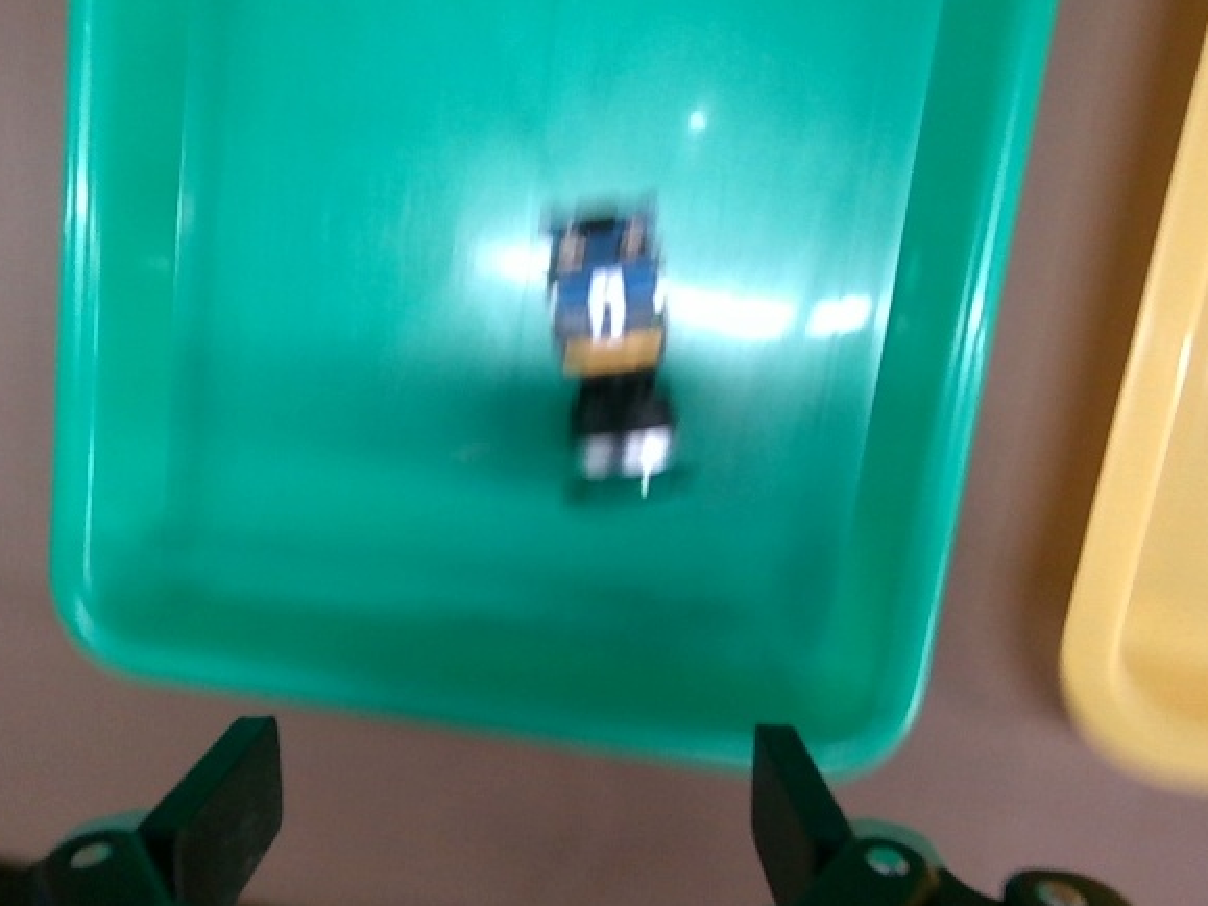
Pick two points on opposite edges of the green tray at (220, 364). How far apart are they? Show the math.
Actual size ≈ 25.1 cm
Edges: (61, 333), (983, 363)
Apparent size = sqrt((983 - 61)^2 + (363 - 333)^2) = 922 px
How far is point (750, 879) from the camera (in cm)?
26.0
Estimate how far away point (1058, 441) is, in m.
0.234
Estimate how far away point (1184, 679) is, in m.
0.233
